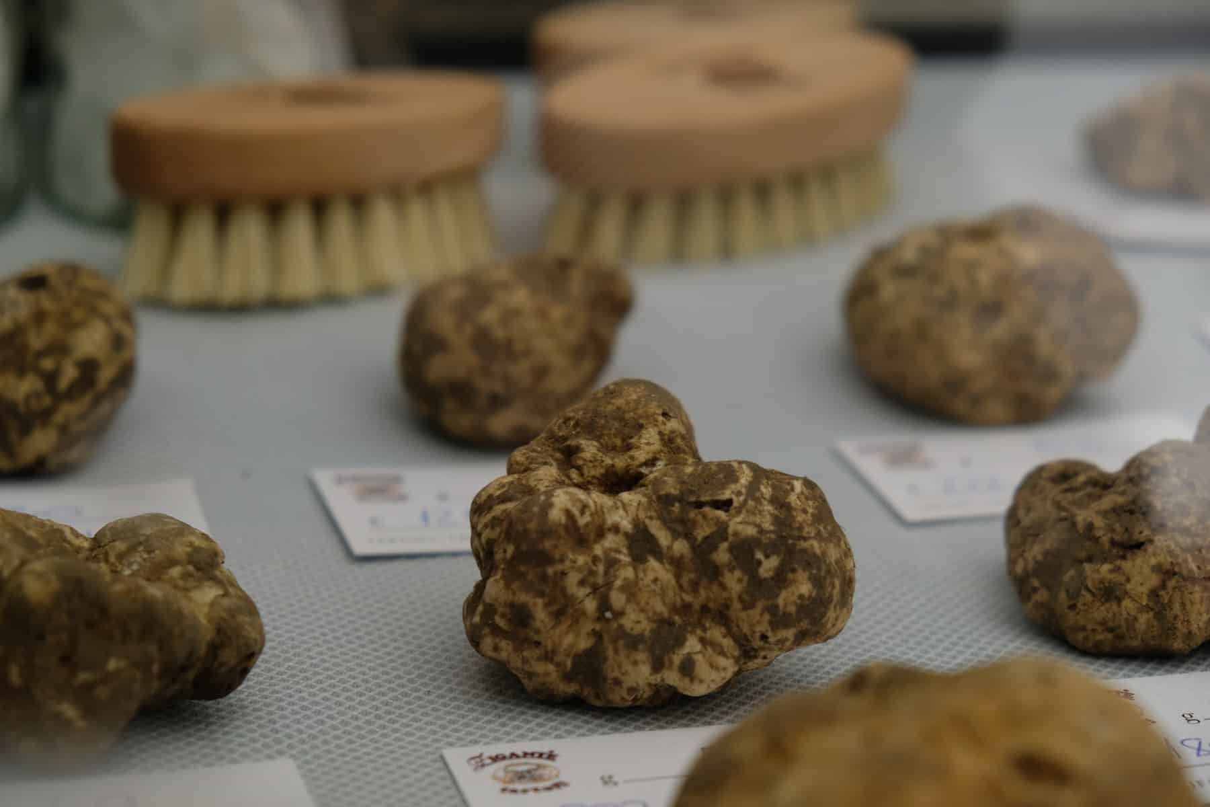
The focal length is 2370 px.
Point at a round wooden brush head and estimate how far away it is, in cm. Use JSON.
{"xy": [306, 137], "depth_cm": 59.9}
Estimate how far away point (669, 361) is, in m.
0.587
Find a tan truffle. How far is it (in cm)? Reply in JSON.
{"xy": [647, 558], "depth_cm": 41.9}
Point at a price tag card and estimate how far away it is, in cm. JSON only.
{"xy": [992, 461], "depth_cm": 52.6}
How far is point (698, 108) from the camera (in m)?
0.651
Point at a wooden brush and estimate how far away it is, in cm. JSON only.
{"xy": [304, 185], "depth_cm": 60.4}
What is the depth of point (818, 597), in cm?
41.9
